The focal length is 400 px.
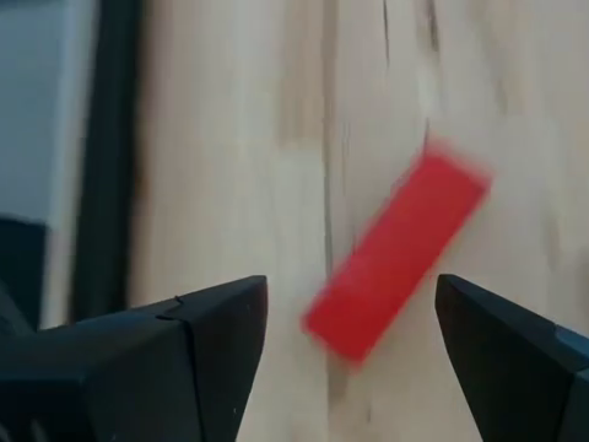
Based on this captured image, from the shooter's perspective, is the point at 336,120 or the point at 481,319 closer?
the point at 481,319

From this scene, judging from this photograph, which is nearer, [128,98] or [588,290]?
[588,290]

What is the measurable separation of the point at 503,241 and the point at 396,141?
6.0cm

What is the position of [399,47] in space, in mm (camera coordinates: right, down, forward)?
(48, -79, 178)

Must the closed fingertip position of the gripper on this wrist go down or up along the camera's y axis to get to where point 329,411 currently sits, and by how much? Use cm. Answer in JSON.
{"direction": "down", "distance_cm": 5.8}

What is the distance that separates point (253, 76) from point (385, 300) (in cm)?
12.1

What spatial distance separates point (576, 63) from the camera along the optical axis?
0.158 m

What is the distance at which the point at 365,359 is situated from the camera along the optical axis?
0.526 feet

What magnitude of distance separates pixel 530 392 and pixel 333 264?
108mm

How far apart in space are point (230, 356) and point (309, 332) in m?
0.082

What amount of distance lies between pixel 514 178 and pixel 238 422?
139 mm

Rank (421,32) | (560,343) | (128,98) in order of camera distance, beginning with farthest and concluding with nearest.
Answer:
(128,98)
(421,32)
(560,343)

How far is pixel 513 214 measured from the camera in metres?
0.155

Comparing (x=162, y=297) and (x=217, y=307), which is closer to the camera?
(x=217, y=307)

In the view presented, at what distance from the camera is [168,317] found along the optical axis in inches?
2.69

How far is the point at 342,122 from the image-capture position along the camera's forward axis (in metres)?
0.178

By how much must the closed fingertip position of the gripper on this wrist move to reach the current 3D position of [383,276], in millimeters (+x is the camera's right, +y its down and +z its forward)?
(18, 1, 43)

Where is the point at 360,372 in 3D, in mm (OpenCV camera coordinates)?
(27, 62, 160)

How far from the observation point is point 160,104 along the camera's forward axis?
0.666 feet

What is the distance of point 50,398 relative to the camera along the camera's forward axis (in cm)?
3.6

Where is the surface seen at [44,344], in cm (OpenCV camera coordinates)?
(-3.2, 1.6, 5.3)

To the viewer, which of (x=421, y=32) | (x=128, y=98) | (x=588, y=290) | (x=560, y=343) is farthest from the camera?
(x=128, y=98)

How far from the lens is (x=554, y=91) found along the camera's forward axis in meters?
0.158

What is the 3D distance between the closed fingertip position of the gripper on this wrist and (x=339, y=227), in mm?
65

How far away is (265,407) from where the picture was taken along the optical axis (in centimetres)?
16.7

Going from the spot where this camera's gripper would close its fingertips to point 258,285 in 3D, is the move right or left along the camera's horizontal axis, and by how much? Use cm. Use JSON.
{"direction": "left", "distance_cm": 2.5}

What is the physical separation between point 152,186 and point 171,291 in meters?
0.052
